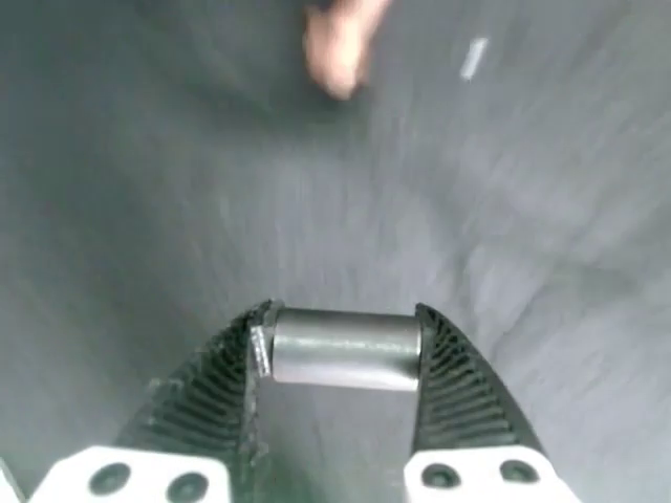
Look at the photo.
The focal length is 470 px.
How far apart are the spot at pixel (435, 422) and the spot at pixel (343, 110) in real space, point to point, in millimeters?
114 mm.
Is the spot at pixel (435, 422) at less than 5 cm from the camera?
No.
